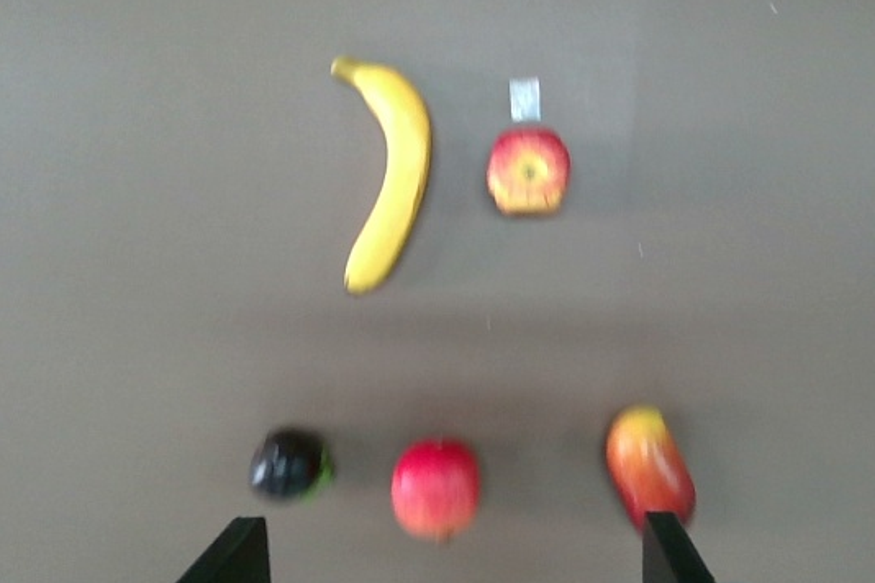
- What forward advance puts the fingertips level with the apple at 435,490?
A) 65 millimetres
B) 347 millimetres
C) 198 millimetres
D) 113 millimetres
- B
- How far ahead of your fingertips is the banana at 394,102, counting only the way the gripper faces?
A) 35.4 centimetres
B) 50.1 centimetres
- A
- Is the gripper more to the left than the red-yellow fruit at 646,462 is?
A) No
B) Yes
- B
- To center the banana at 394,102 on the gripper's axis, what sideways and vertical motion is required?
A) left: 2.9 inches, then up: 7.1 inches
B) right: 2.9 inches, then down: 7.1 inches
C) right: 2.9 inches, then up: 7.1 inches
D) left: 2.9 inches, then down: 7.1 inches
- A
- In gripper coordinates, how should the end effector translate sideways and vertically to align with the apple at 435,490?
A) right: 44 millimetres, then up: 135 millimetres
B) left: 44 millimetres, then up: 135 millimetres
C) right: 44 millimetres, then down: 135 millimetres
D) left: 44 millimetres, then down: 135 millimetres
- D
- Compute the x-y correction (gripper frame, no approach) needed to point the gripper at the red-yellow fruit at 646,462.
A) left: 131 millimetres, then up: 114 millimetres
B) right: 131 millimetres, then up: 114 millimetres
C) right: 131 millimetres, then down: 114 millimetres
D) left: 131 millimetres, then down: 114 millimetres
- C
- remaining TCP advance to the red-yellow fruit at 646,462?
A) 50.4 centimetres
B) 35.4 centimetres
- B
